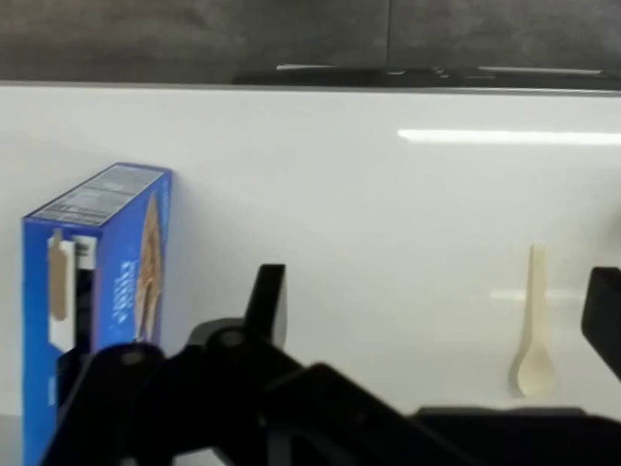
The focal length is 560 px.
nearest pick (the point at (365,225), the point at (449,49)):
The point at (365,225).
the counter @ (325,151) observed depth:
41.8 cm.
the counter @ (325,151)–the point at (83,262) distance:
20.0 cm.
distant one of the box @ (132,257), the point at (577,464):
The box @ (132,257).
